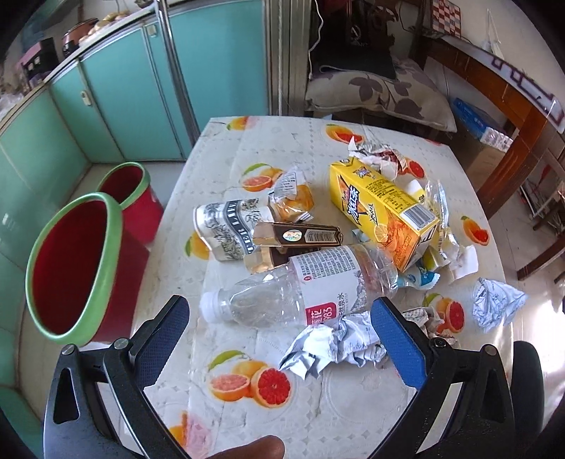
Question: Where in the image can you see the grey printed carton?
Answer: 226,226

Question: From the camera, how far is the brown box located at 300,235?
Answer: 185 millimetres

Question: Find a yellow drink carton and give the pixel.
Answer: 381,208

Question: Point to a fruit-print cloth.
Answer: 283,399

